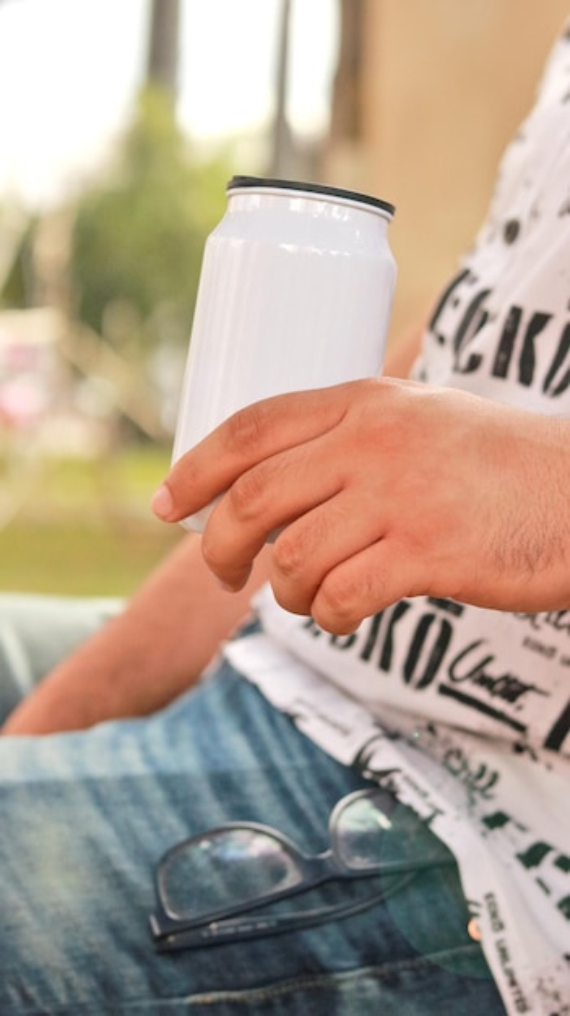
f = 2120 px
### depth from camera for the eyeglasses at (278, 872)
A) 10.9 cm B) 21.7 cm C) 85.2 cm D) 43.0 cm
C)

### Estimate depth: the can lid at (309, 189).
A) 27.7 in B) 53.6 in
A)

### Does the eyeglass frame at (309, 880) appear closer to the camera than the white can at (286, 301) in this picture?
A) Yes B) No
B)

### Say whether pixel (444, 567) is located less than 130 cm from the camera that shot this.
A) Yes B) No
A)

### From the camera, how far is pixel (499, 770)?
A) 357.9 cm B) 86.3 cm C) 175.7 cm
B)

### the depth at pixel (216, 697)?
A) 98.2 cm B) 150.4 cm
A)

